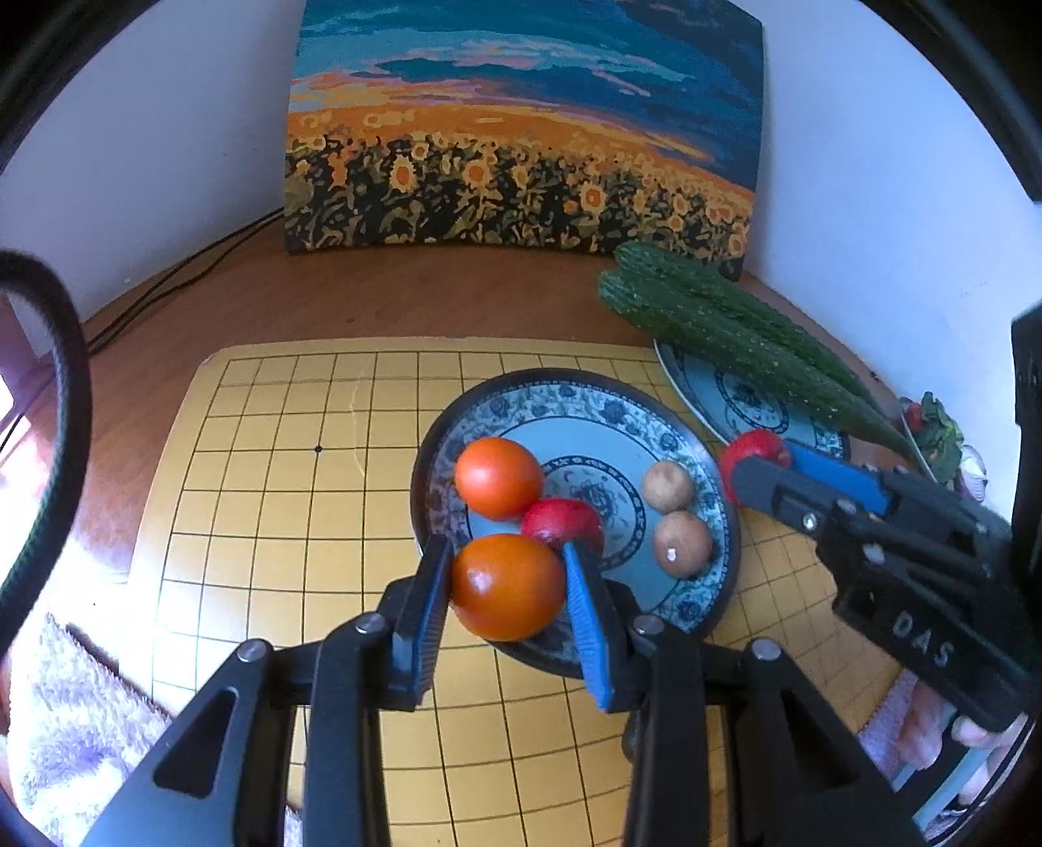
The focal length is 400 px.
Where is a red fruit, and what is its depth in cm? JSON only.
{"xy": [555, 522], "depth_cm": 13.0}
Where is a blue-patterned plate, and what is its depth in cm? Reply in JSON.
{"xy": [594, 433], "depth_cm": 19.6}
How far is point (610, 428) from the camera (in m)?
0.20
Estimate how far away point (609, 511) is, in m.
0.17
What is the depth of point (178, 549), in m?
0.13
